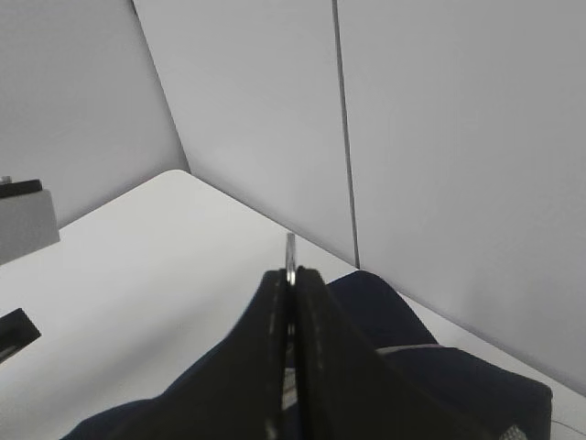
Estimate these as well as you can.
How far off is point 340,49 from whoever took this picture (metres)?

0.380 metres

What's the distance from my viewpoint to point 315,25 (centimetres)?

38.6 centimetres

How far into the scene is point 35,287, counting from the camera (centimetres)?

60.5 centimetres

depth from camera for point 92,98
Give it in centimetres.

67.4 centimetres

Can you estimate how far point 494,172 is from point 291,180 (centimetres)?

27.2 centimetres

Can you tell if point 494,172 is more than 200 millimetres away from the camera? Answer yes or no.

yes

